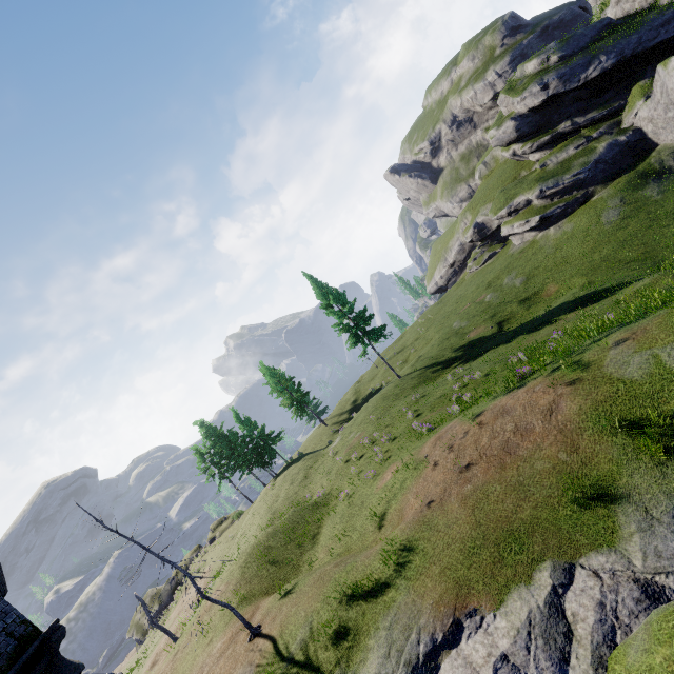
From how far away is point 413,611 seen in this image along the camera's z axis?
9297 millimetres

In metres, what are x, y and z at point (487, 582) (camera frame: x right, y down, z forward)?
(3.86, 6.33, 8.67)

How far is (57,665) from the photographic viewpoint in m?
6.79

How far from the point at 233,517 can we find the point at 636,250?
2119 inches

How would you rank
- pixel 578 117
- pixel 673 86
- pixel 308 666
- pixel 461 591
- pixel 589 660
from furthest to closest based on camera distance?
pixel 578 117 > pixel 673 86 > pixel 308 666 > pixel 461 591 > pixel 589 660

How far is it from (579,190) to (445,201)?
118ft

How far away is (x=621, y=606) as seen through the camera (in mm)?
6801

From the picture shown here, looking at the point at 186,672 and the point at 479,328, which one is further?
the point at 479,328

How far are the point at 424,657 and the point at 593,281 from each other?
95.7 feet

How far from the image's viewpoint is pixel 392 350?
5538 centimetres

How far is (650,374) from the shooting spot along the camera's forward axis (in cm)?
959

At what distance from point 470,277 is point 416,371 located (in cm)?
2320

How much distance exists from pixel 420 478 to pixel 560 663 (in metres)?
8.10

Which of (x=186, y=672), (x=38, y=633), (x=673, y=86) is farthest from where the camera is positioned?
(x=673, y=86)

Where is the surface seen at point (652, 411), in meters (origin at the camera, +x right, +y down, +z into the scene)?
(8.07, 1.90, 8.62)

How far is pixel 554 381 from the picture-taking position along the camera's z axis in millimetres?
12164

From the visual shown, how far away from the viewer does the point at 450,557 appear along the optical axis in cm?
991

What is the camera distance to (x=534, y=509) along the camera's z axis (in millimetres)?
9492

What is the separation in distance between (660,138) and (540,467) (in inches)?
1558

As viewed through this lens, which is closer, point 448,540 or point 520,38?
point 448,540

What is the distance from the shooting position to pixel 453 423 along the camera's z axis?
16578 mm

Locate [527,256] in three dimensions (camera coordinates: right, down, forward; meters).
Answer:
(21.79, -9.23, 38.62)

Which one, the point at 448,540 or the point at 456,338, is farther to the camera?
the point at 456,338
